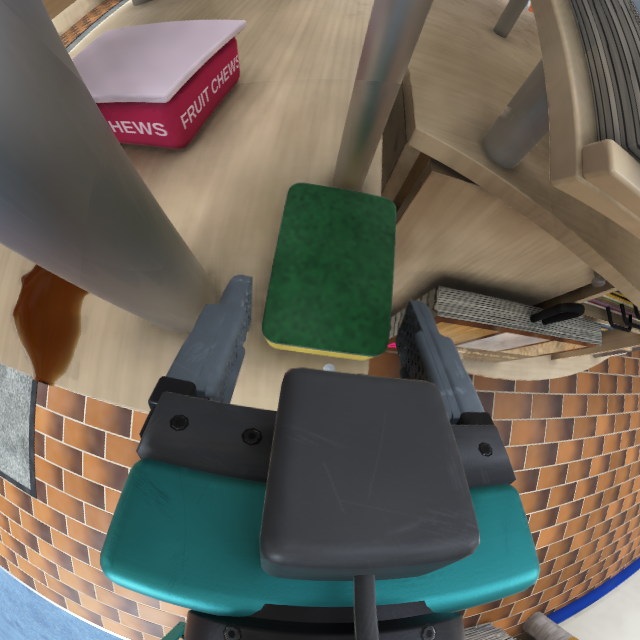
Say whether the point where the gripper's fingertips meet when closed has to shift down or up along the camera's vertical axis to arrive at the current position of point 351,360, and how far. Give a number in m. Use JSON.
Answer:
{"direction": "down", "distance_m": 0.029}

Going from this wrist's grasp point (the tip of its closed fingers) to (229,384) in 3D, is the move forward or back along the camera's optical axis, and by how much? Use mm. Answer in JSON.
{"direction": "back", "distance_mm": 40}

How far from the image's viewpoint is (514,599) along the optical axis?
774 mm

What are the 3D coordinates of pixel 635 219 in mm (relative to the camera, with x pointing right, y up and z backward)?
(118, 38, -66)

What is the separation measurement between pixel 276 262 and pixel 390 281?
0.199ft

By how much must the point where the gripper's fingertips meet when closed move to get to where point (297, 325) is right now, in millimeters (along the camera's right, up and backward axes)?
(-15, -8, 8)

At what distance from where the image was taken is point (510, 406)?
0.951 meters

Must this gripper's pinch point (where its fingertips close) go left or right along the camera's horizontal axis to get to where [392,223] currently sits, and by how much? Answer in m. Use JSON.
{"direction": "right", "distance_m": 0.037}

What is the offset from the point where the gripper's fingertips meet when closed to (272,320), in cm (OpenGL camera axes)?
(-2.8, -0.5, 0.9)

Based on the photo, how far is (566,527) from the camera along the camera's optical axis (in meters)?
0.863

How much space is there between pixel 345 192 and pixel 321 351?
0.303 ft

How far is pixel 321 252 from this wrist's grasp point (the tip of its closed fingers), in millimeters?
31

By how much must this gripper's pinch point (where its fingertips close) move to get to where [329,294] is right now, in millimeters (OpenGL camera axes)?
(0, 8, 3)

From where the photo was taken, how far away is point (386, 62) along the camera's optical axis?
0.095 metres

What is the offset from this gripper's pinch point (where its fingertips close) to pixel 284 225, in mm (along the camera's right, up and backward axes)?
(-24, 46, -2)

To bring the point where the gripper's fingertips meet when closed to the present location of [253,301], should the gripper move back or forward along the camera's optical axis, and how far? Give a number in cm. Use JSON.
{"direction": "forward", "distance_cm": 2.5}

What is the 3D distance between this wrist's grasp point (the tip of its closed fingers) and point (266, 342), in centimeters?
4.5

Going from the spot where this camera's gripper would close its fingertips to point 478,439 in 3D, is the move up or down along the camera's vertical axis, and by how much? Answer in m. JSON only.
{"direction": "down", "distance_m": 0.038}

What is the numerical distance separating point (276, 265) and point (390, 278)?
6.0cm

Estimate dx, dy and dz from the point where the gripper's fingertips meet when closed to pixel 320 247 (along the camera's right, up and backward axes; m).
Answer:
(-0.004, 0.033, -0.001)
